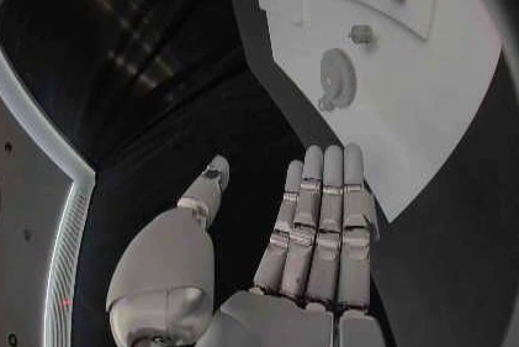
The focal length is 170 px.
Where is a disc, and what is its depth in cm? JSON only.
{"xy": [338, 78], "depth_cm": 15.8}
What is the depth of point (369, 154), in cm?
17.6
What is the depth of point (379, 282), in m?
0.249
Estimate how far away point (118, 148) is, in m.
1.260
